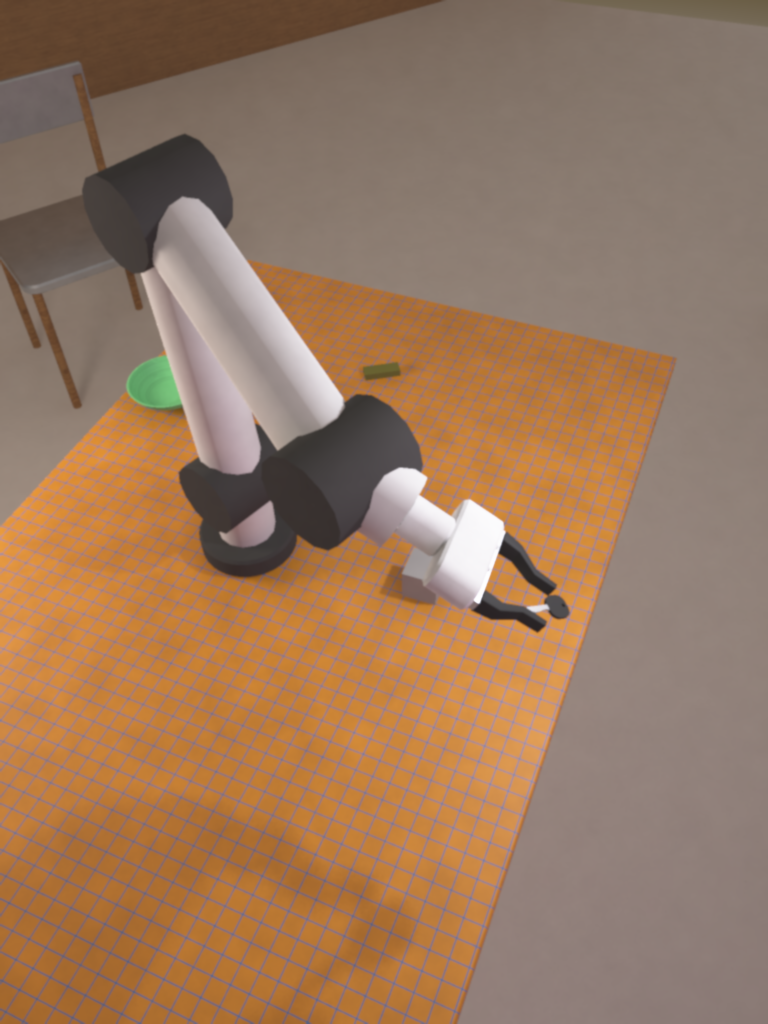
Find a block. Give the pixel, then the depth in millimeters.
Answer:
[381,371], 1552 millimeters

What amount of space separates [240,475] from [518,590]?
0.41m

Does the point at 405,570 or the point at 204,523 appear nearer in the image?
the point at 405,570

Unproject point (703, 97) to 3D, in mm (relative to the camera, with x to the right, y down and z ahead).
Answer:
(1516, -1967, 4294)

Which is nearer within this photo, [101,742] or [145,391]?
[101,742]

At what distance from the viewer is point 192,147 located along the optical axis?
929 mm

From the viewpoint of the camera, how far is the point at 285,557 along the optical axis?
4.210 ft

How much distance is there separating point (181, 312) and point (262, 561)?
1.280 feet

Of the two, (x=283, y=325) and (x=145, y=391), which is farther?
(x=145, y=391)

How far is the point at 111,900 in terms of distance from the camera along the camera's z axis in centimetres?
98.3

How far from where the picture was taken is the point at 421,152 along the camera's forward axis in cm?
399.3

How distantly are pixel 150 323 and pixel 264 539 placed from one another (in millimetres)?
2152

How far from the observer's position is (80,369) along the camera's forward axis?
119.42 inches

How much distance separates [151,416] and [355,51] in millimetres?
3956

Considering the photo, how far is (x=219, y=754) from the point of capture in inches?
43.11

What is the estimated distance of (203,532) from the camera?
128.7 centimetres

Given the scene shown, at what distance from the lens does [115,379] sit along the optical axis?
2994 millimetres

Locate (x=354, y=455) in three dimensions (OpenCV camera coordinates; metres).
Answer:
(-0.027, -0.051, 0.815)
